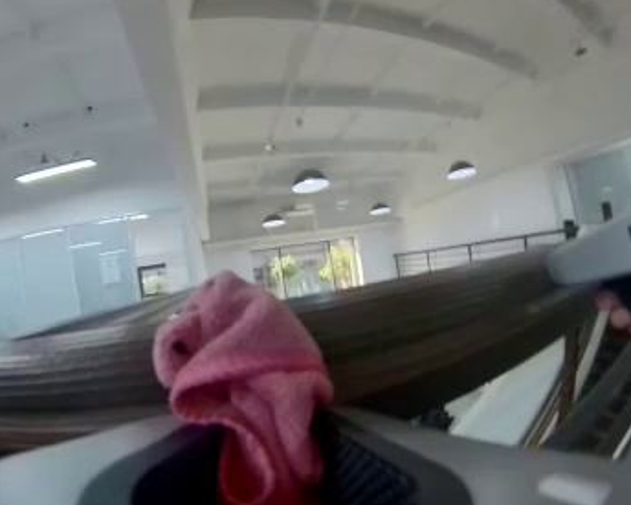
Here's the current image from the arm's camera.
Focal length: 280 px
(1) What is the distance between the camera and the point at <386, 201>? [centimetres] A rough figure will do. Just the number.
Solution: 736
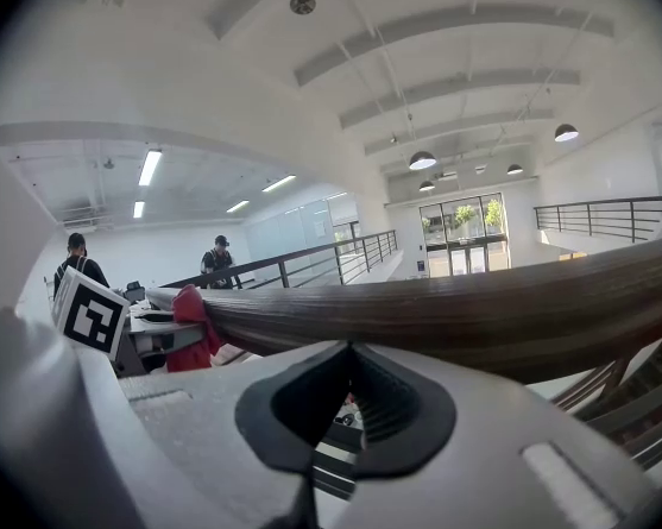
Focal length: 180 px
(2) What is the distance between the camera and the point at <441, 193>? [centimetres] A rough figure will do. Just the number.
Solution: 557
